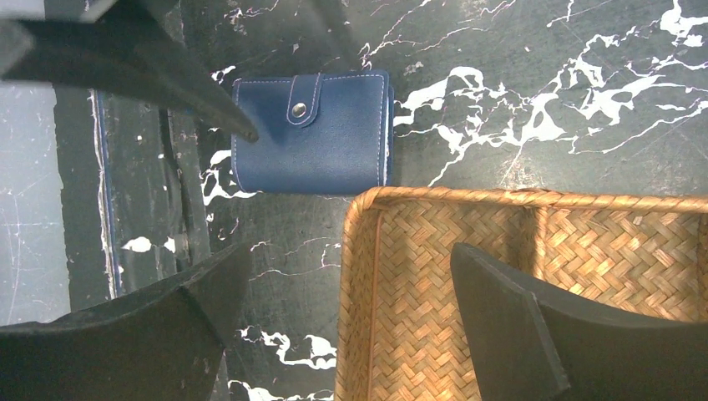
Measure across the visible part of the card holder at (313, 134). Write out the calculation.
Real size ≈ 7.4 cm
Edges: (312, 74), (312, 194)
Size in pixels = 194 - 74 = 120 px
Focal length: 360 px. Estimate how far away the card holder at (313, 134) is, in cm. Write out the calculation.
Distance from the camera = focal length · real size / size in pixels = 360 · 7.4 / 120 = 22.2 cm
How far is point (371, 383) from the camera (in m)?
0.225
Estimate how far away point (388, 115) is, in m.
0.214
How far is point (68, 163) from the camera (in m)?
0.328
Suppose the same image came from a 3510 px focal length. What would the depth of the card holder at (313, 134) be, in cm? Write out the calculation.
Distance from the camera = focal length · real size / size in pixels = 3510 · 7.4 / 120 = 216.4 cm
